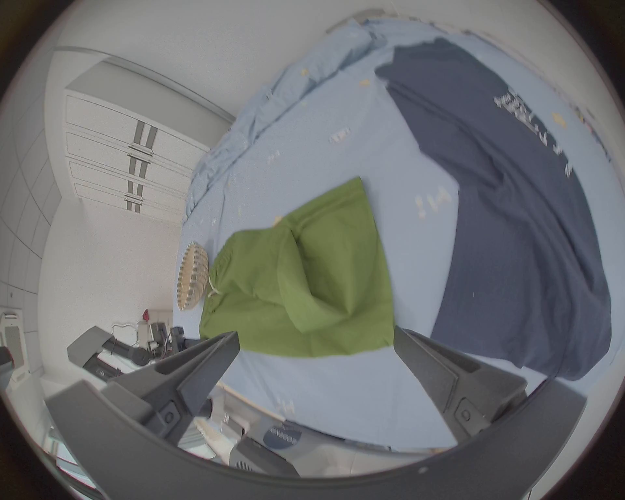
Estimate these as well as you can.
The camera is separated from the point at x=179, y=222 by 201.4 cm.
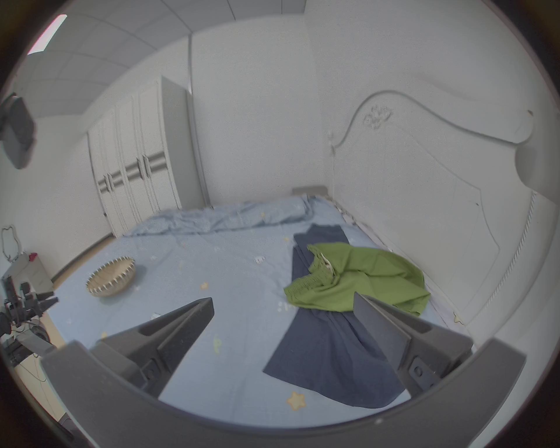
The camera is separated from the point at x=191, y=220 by 97.1 cm.
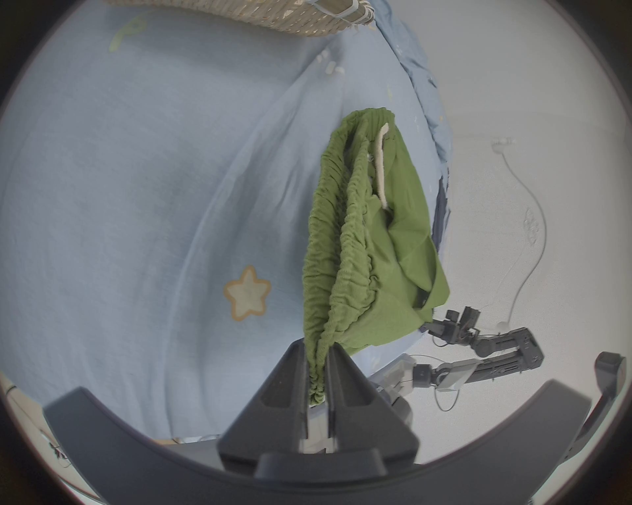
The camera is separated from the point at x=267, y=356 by 12.5 cm.
